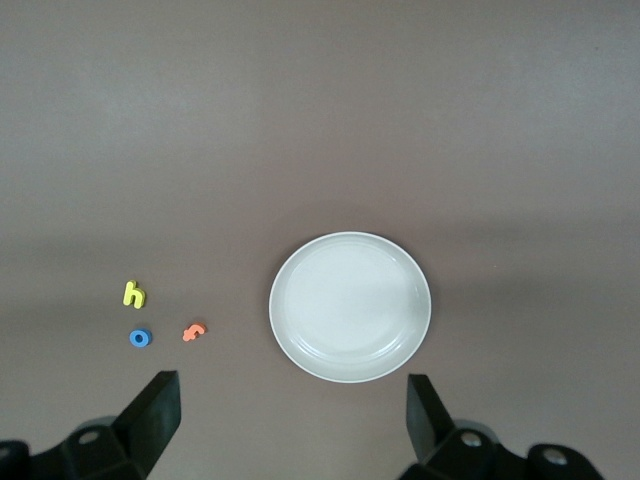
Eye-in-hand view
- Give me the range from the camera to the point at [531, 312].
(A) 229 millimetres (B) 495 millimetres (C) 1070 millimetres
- B
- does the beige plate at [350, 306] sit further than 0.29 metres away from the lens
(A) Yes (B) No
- A
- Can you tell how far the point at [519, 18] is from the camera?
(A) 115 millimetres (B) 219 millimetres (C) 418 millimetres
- C
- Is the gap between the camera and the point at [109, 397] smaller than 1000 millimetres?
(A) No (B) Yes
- B
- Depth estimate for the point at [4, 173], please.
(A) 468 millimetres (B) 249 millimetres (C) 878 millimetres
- A
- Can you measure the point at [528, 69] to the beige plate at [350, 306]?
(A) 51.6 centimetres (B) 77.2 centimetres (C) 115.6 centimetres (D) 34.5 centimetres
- D
